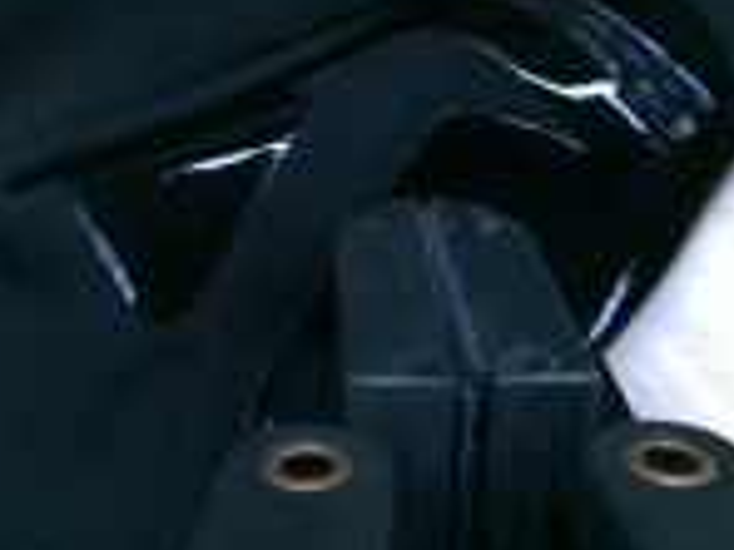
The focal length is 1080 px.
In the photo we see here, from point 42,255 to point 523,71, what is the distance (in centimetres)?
5.3

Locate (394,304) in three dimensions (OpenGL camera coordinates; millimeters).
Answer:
(2, -2, -84)

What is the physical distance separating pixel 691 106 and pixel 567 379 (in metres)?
0.05

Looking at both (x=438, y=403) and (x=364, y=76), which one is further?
(x=364, y=76)

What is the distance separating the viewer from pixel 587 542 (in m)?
0.07

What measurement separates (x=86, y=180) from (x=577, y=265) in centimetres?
4.9

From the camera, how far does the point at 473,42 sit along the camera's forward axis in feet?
0.38

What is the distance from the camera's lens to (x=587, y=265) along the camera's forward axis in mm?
106

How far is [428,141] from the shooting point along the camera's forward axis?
11.2cm

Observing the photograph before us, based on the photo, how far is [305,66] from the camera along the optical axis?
114 mm

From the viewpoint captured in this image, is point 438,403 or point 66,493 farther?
point 66,493

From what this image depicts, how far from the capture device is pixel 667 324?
0.12 metres

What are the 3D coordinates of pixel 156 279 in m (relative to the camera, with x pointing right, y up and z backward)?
(-0.020, 0.000, -0.104)

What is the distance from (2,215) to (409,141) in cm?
4.1

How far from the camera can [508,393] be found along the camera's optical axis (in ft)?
0.24

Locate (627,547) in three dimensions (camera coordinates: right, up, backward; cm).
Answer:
(1.5, -1.6, -6.4)

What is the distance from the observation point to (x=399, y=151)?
111 millimetres

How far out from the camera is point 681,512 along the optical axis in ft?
0.21

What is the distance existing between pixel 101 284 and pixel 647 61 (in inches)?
2.42

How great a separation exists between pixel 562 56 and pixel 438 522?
0.06 meters
